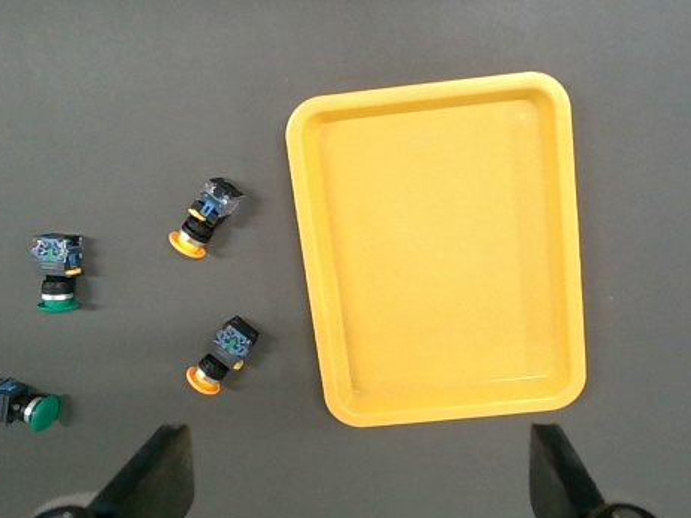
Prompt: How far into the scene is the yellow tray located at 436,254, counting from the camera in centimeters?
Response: 58.3cm

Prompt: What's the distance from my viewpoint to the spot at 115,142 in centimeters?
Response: 59.8cm

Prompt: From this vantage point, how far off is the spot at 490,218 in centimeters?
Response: 57.0cm

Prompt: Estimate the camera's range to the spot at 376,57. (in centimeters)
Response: 55.0cm

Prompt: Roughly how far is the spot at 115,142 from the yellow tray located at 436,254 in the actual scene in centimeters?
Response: 34.5cm

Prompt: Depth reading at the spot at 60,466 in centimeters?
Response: 68.9cm

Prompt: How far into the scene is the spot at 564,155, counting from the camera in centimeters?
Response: 53.1cm

